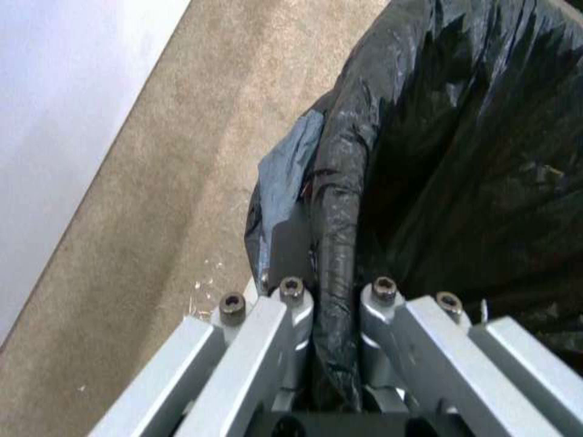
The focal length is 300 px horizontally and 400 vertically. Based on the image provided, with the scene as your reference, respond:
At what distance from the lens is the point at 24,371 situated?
1.169 ft

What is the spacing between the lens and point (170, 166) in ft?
1.547

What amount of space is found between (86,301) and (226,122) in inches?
11.45

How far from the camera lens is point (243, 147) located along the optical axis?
0.515 metres

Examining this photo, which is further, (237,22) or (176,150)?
(237,22)

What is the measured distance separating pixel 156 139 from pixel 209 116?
9.1 cm

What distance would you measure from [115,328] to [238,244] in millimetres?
185

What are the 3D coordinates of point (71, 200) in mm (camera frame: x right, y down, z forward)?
(-290, -17, 393)

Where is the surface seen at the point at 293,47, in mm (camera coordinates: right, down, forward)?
(6, -263, 612)

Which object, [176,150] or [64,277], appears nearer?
[64,277]

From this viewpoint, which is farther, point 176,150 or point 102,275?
point 176,150

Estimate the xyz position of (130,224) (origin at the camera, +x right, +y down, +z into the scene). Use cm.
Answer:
(-23.3, 0.8, 43.1)

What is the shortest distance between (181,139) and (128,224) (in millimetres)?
130

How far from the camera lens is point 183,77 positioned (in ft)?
1.705

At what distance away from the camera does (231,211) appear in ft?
1.570

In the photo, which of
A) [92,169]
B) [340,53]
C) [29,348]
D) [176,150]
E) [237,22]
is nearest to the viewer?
[29,348]

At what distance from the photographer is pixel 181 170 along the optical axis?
0.474m

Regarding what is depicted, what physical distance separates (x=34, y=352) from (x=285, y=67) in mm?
513

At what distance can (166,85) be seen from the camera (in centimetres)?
50.7

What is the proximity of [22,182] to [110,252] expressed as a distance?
5.14 inches

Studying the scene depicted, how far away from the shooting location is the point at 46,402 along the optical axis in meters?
0.354

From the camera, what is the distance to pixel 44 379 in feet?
1.179

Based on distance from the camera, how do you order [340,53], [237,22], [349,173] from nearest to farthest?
[349,173] < [237,22] < [340,53]
